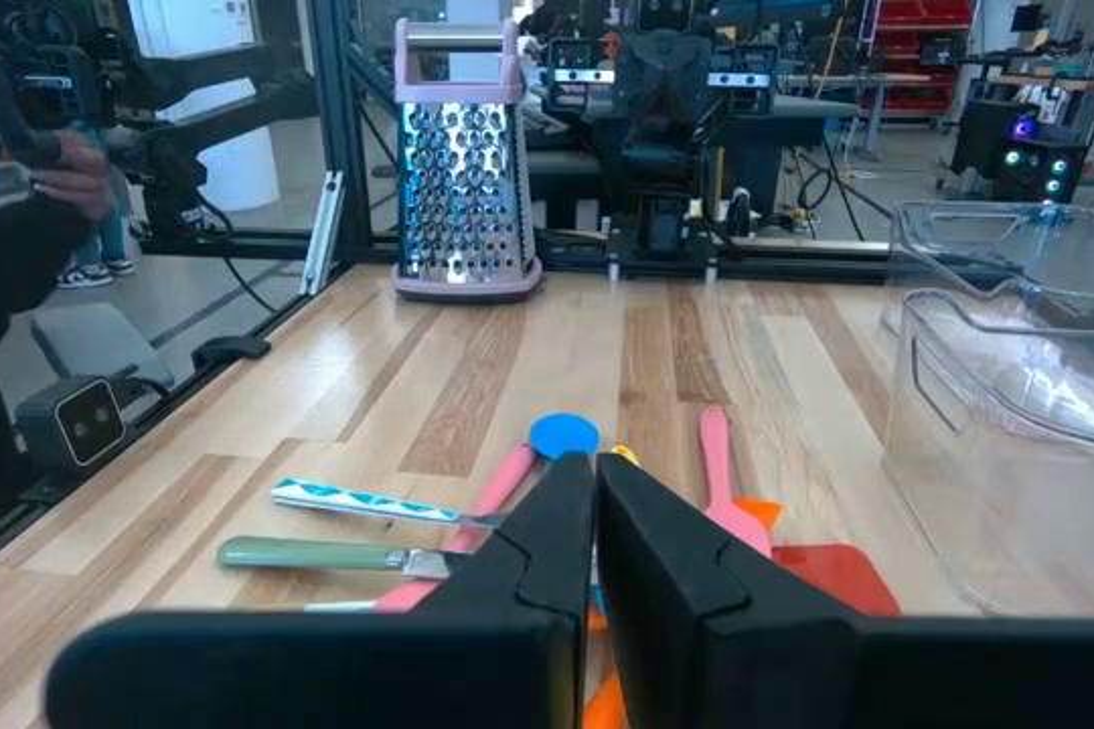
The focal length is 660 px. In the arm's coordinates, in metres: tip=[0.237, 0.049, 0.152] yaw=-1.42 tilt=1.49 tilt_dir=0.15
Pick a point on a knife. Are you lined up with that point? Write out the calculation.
Knife: pixel (244, 549)
Spot straight below the gripper: below the image
Error right in the image ≈ -0.158 m
Error up in the image ≈ 0.170 m
Image right, in the arm's axes = (cos(yaw), sin(yaw)) = (cos(-1.42), sin(-1.42)) = (0.150, -0.989)
Image up, in the arm's axes = (-sin(yaw), cos(yaw)) = (0.989, 0.150)
Move = error right * image right + error up * image up = -0.158 * (0.150, -0.989) + 0.170 * (0.989, 0.150) = (0.144, 0.182) m
Target = tip + move = (0.237, 0.049) + (0.144, 0.182) = (0.381, 0.231) m
Length of the move = sqrt(0.144^2 + 0.182^2) = 0.232 m
Lined up (within 0.02 m)? 0.232 >= 0.02, so no
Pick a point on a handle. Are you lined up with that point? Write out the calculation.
Handle: pixel (308, 495)
Spot straight below the gripper: below the image
Error right in the image ≈ -0.139 m
Error up in the image ≈ 0.215 m
Image right, in the arm's axes = (cos(yaw), sin(yaw)) = (cos(-1.42), sin(-1.42)) = (0.150, -0.989)
Image up, in the arm's axes = (-sin(yaw), cos(yaw)) = (0.989, 0.150)
Move = error right * image right + error up * image up = -0.139 * (0.150, -0.989) + 0.215 * (0.989, 0.150) = (0.192, 0.170) m
Target = tip + move = (0.237, 0.049) + (0.192, 0.170) = (0.429, 0.219) m
Length of the move = sqrt(0.192^2 + 0.170^2) = 0.256 m
Lined up (within 0.02 m)? 0.256 >= 0.02, so no
